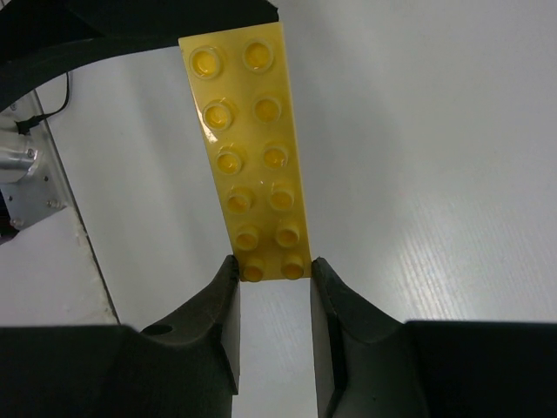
How far is the spot at pixel (201, 189) from where the picture was taken? Tell me briefly.
Answer: From the viewpoint of this photo, the spot at pixel (201, 189) is 34.7 cm away.
How far is the spot at pixel (515, 281) from where the picture was taken? Tell me briefly.
Answer: From the viewpoint of this photo, the spot at pixel (515, 281) is 27.5 cm away.
How far is the spot at pixel (124, 97) from where the picture was taken? Tell me briefly.
Answer: From the viewpoint of this photo, the spot at pixel (124, 97) is 36.6 cm away.
How far is the spot at pixel (191, 110) from where the picture was taken? Tell me briefly.
Answer: From the viewpoint of this photo, the spot at pixel (191, 110) is 34.6 cm away.
